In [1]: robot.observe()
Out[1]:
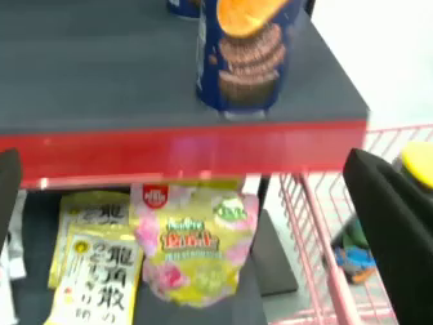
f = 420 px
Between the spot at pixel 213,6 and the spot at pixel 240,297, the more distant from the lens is the spot at pixel 240,297.
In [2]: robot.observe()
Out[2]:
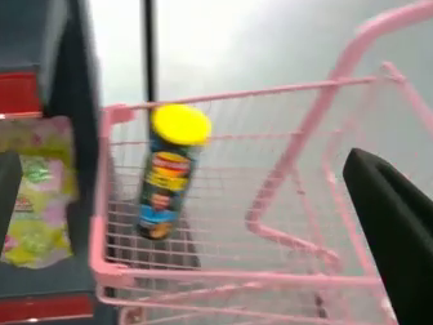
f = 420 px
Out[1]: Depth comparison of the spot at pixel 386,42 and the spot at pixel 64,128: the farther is the spot at pixel 386,42.
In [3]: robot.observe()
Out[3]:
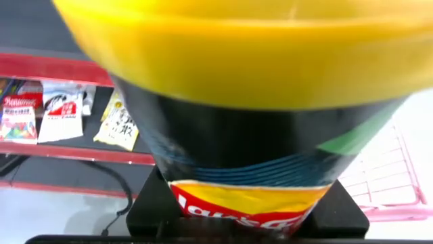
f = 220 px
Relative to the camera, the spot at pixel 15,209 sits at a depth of 104.6 cm.
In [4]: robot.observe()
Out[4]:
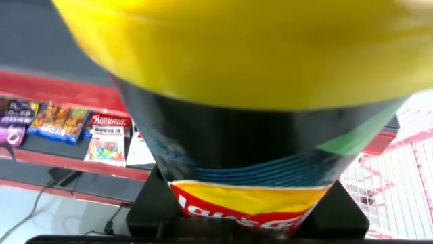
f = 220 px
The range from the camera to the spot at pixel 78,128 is 69.4 cm.
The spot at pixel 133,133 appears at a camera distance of 69.6 cm.
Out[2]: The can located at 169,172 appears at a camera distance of 52.8 cm.
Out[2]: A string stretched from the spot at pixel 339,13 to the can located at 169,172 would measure 234.5 cm.
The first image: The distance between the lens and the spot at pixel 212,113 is 32.1 cm.
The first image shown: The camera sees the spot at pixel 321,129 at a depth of 33.2 cm.
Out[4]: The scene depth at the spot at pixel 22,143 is 68.8 cm.
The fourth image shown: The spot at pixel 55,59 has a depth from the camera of 32.8 cm.
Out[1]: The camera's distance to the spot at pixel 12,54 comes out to 36.8 cm.
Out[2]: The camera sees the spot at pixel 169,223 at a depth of 60.4 cm.
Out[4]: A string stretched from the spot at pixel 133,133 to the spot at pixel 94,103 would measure 39.3 cm.
